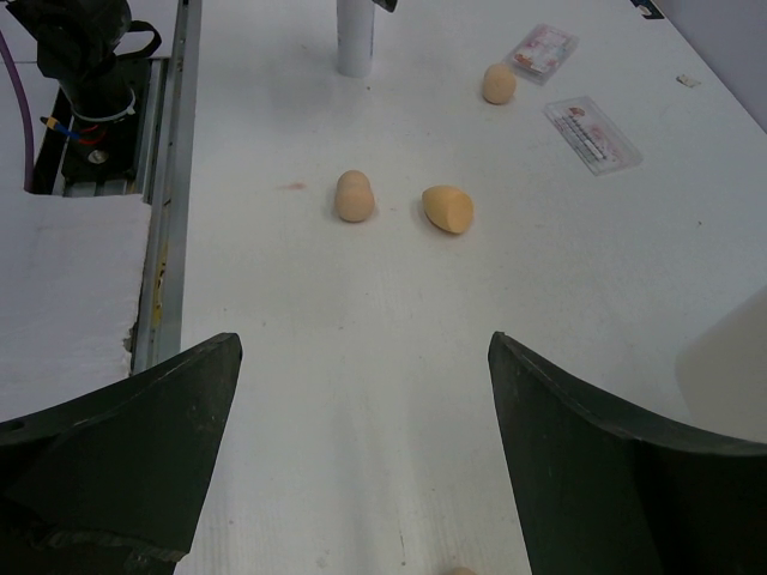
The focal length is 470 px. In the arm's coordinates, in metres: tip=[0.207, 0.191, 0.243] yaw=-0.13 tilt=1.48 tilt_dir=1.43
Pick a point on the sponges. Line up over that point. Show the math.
Sponges: pixel (355, 195)
Spot straight below the gripper: (344, 491)
Gap right in the image: about -0.004 m
Gap up in the image: about 0.255 m
Image right, in the arm's axes = (cos(yaw), sin(yaw)) = (cos(-0.13), sin(-0.13)) = (0.992, -0.130)
Image up, in the arm's axes = (-sin(yaw), cos(yaw)) = (0.130, 0.992)
Move = gap right * image right + gap up * image up = -0.004 * (0.992, -0.130) + 0.255 * (0.130, 0.992) = (0.029, 0.253) m
Target = tip + move = (0.207, 0.191) + (0.029, 0.253) = (0.236, 0.444) m
Distance to move = sqrt(0.029^2 + 0.253^2) = 0.255 m
Lined up to begin with (within 0.02 m)? 0.255 >= 0.02, so no
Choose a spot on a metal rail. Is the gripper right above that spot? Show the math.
Metal rail: pixel (163, 180)
Spot straight below the gripper: (344, 491)
Gap right in the image: about -0.208 m
Gap up in the image: about 0.305 m
Image right, in the arm's axes = (cos(yaw), sin(yaw)) = (cos(-0.13), sin(-0.13)) = (0.992, -0.130)
Image up, in the arm's axes = (-sin(yaw), cos(yaw)) = (0.130, 0.992)
Move = gap right * image right + gap up * image up = -0.208 * (0.992, -0.130) + 0.305 * (0.130, 0.992) = (-0.167, 0.330) m
Target = tip + move = (0.207, 0.191) + (-0.167, 0.330) = (0.040, 0.521) m
Distance to move = sqrt((-0.167)^2 + 0.330^2) = 0.370 m
Lined up (within 0.02 m)? 0.370 >= 0.02, so no
